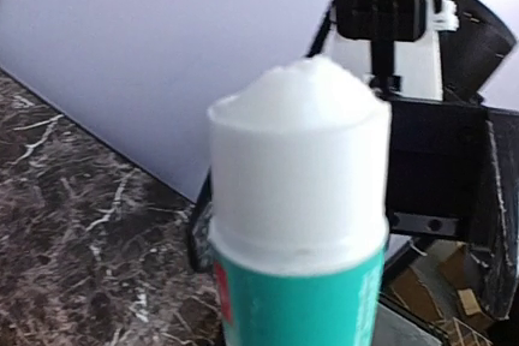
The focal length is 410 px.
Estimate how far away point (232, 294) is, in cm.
5.2
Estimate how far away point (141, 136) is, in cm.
74.6
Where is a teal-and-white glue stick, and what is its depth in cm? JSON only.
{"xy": [299, 230], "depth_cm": 4.5}
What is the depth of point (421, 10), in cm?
13.5
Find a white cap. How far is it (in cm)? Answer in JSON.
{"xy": [302, 139], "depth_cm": 4.1}
